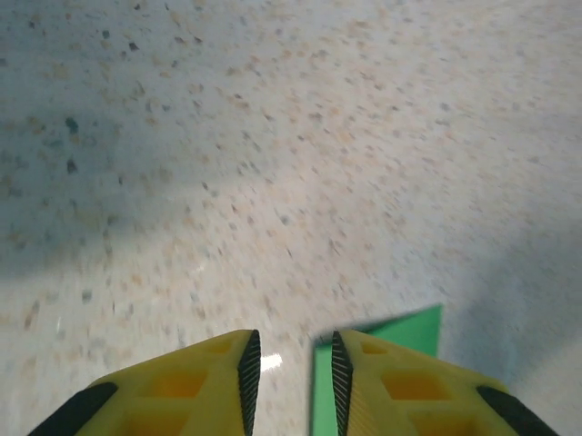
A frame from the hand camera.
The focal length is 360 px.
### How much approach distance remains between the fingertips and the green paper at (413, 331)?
About 8.5 centimeters.

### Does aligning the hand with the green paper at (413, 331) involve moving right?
Yep.

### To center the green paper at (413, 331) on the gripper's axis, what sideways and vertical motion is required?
6.8 centimeters to the right / 7.8 centimeters down.

